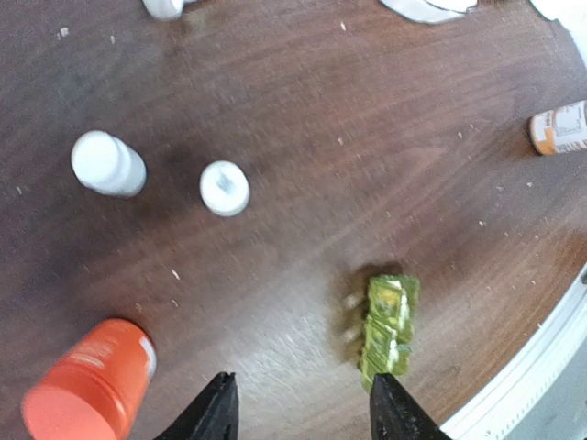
1. which is closer to the gripper fingertips, the labelled bottle at (x=557, y=130) or the orange bottle at (x=88, y=398)?
(1) the orange bottle
(2) the labelled bottle
1
2. Ignoring left and right, is the white bottle at (x=106, y=165) up or down from the orange bottle at (x=88, y=398) in the picture?
(1) up
(2) down
1
3. which direction does the white bottle at (x=106, y=165) need to be dragged to reach the labelled bottle at (x=557, y=130), right or left?
(1) left
(2) right
2
4. To be at the white bottle at (x=106, y=165), must the labelled bottle at (x=557, y=130) go farther from the camera or closer to it?
(1) closer
(2) farther
1
